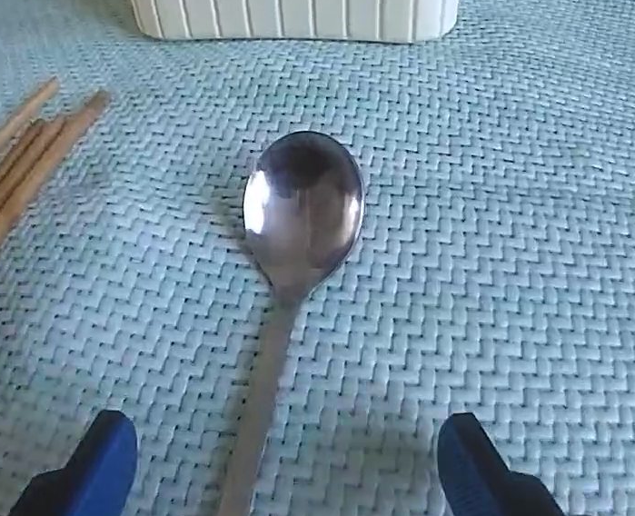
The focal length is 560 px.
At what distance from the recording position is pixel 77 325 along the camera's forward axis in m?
0.150

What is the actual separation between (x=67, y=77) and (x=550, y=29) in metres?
0.244

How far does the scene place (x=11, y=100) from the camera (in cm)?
23.4

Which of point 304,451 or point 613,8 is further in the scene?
point 613,8

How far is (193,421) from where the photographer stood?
0.133 m

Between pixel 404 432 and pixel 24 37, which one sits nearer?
pixel 404 432

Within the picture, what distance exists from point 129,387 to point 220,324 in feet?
0.100

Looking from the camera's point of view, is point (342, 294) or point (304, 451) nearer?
point (304, 451)

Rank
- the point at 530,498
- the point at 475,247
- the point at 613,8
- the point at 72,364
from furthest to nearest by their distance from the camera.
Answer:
the point at 613,8, the point at 475,247, the point at 72,364, the point at 530,498

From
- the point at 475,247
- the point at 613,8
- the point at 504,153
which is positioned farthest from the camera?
the point at 613,8

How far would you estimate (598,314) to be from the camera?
0.489 ft

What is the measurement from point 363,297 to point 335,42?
0.141 m

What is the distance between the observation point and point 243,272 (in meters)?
0.163

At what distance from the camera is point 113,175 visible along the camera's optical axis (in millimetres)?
189

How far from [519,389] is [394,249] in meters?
0.056

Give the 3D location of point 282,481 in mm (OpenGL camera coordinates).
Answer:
(-8, -52, -123)

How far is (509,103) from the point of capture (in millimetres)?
211

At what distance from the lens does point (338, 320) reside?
0.499 feet

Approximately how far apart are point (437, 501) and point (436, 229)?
84 millimetres

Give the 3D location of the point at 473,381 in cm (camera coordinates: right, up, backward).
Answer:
(4.1, -3.1, -13.8)

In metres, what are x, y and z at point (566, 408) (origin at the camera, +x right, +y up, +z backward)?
(0.065, -0.039, -0.131)

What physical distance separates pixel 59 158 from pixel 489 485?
18.6 centimetres

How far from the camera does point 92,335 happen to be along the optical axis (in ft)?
0.487
